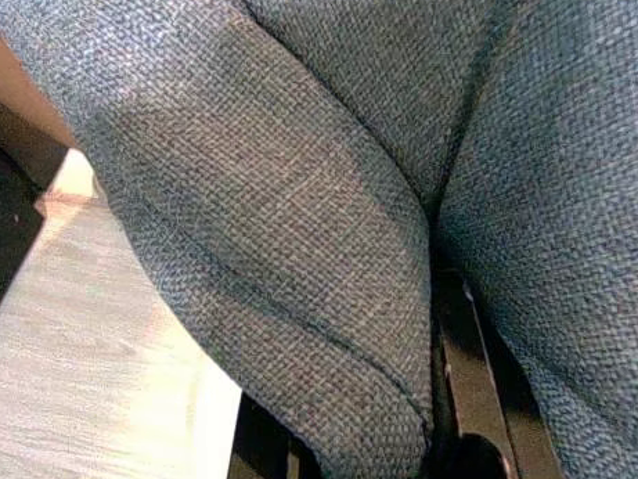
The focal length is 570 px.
<question>Which one's nearer, the spot at pixel 114,411 or the spot at pixel 177,176?</question>
<answer>the spot at pixel 177,176</answer>
<question>Depth estimate for the spot at pixel 316,177, please.</question>
<answer>6.7 centimetres</answer>
<question>What distance separates the spot at pixel 169,211 from the camera?</question>
<answer>6.6 centimetres</answer>
<question>Work out how far the spot at pixel 374,134 is from the camera's viewpoint.</question>
<answer>7.7 centimetres</answer>
<question>How far is the spot at pixel 114,411 to the spot at pixel 316,177?</question>
<answer>76.9 centimetres</answer>
<question>If I'm looking through this camera, how far away is the spot at pixel 577,251?</question>
<answer>6.3 centimetres</answer>
<question>what depth is the spot at pixel 129,202 at</question>
<answer>7.1 centimetres</answer>
